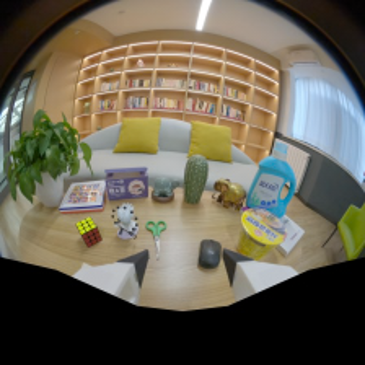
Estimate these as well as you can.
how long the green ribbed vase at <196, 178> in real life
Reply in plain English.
I'd put the green ribbed vase at <196, 178> at 18.3 centimeters.
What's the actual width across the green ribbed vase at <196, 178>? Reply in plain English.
I'd put it at 7.6 centimeters.
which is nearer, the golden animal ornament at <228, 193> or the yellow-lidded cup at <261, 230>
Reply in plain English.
The nearer one is the yellow-lidded cup.
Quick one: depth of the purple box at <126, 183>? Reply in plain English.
The camera is 50.8 centimeters from the purple box at <126, 183>.
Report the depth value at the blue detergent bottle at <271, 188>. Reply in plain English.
45.5 centimeters, roughly.
